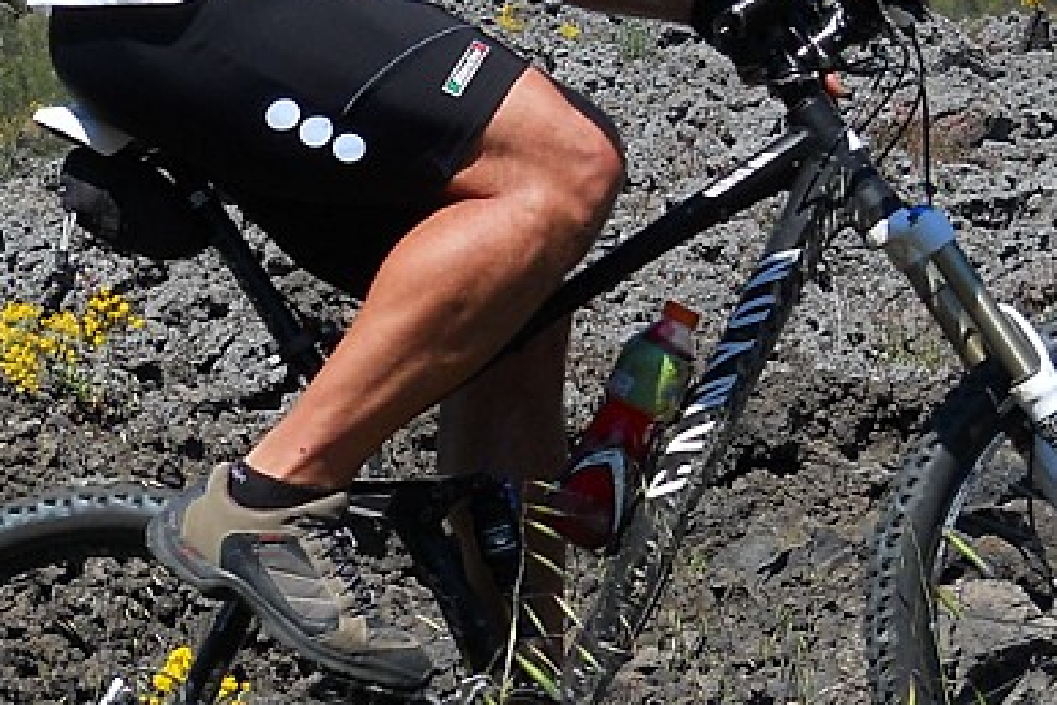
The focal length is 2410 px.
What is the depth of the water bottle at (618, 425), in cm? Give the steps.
Edges: (683, 304), (572, 544)
Physical span ≈ 35.7 cm
Apparent span = sqrt((683 - 572)^2 + (544 - 304)^2) = 264 px
Depth = focal length * physical span / apparent span = 2410 * 35.7 / 264 = 325.9 cm
